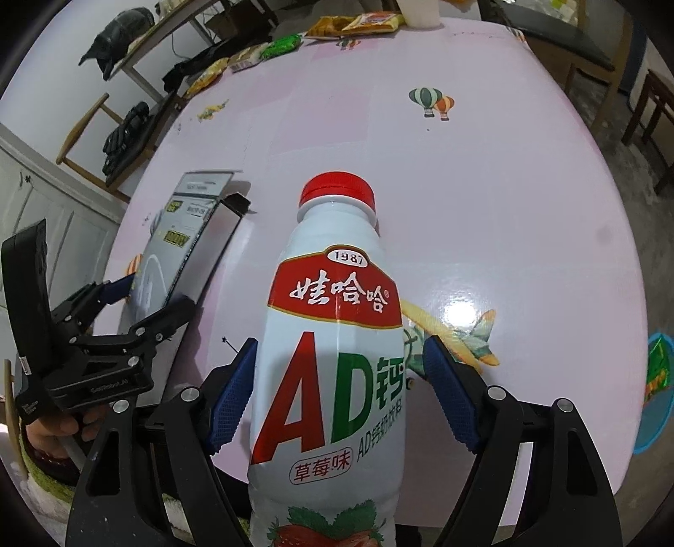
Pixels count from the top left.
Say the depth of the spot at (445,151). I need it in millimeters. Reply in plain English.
From the viewpoint of this photo, the spot at (445,151) is 156 millimeters away.

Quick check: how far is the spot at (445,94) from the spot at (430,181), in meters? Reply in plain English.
The straight-line distance between the spot at (445,94) and the spot at (430,181) is 0.11 meters.

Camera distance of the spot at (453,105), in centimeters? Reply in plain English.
The estimated depth of the spot at (453,105) from the camera is 17 centimeters.

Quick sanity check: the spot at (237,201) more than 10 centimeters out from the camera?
yes

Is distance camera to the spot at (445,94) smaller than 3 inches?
no

